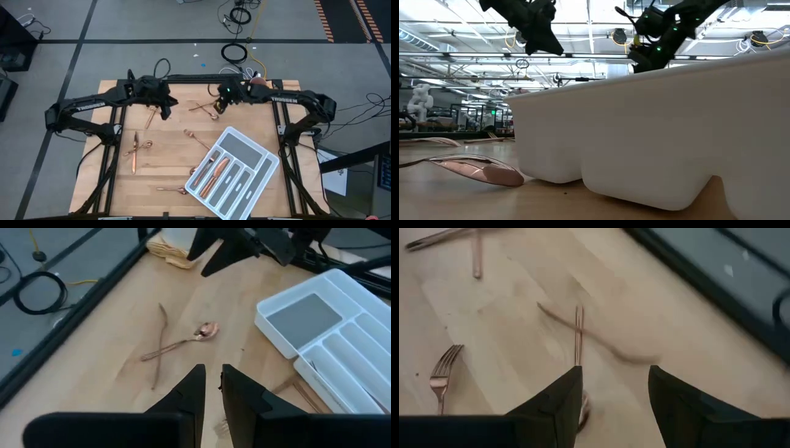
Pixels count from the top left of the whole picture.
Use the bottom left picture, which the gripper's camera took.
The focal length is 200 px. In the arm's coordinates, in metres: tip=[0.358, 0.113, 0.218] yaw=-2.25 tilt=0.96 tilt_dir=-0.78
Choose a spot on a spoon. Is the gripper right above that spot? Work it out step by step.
Spoon: at (208, 331)
Spot straight below the gripper: (183, 438)
Offset right in the picture ≈ 0.039 m
Offset up in the picture ≈ 0.189 m
Picture right, in the arm's axes = (cos(yaw), sin(yaw)) = (cos(-2.25), sin(-2.25)) = (-0.628, -0.778)
Picture up, in the arm's axes = (-sin(yaw), cos(yaw)) = (0.778, -0.628)
Move = offset right * picture right + offset up * picture up = 0.039 * (-0.628, -0.778) + 0.189 * (0.778, -0.628) = (0.123, -0.149) m
New position = tip + move = (0.358, 0.113) + (0.123, -0.149) = (0.481, -0.036) m
Length of the move = sqrt(0.123^2 + (-0.149)^2) = 0.193 m
Lined up (within 0.02 m)? 0.193 >= 0.02, so no
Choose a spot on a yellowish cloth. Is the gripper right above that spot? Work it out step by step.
Yellowish cloth: at (174, 247)
Spot straight below the gripper: (183, 438)
Offset right in the picture ≈ -0.041 m
Offset up in the picture ≈ 0.405 m
Picture right, in the arm's axes = (cos(yaw), sin(yaw)) = (cos(-2.25), sin(-2.25)) = (-0.628, -0.778)
Picture up, in the arm's axes = (-sin(yaw), cos(yaw)) = (0.778, -0.628)
Move = offset right * picture right + offset up * picture up = -0.041 * (-0.628, -0.778) + 0.405 * (0.778, -0.628) = (0.341, -0.222) m
New position = tip + move = (0.358, 0.113) + (0.341, -0.222) = (0.699, -0.109) m
Length of the move = sqrt(0.341^2 + (-0.222)^2) = 0.407 m
Lined up (within 0.02 m)? 0.407 >= 0.02, so no
